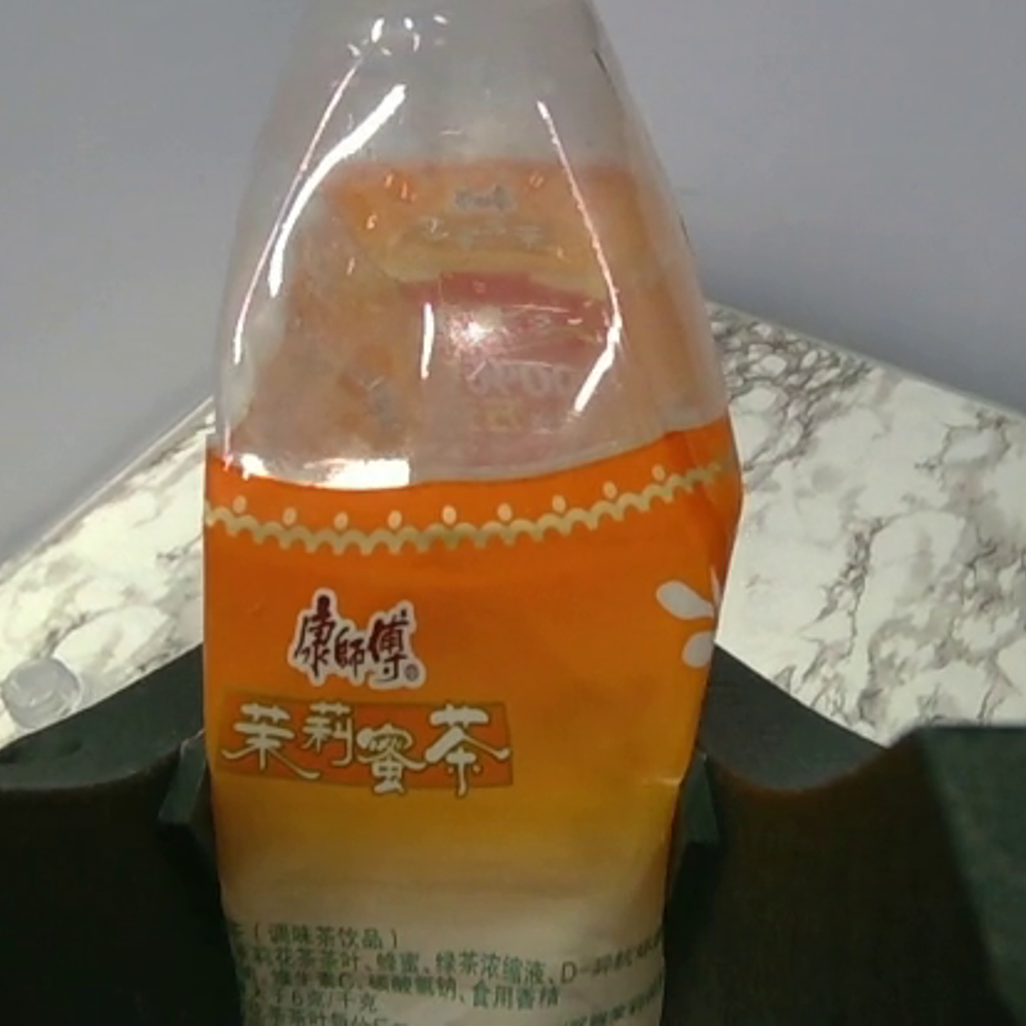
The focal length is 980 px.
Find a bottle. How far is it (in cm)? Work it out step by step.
Location: (472, 469)
Edges: (214, 437), (739, 491)
Apparent size = √((739 − 214)² + (491 − 437)²) = 528 px
Real size ≈ 4.2 cm
Distance from the camera = focal length × real size ÷ apparent size = 980 × 4.2 ÷ 528 = 7.8 cm
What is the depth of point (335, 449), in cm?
7.3
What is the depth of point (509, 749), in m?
0.074
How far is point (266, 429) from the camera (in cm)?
7.4
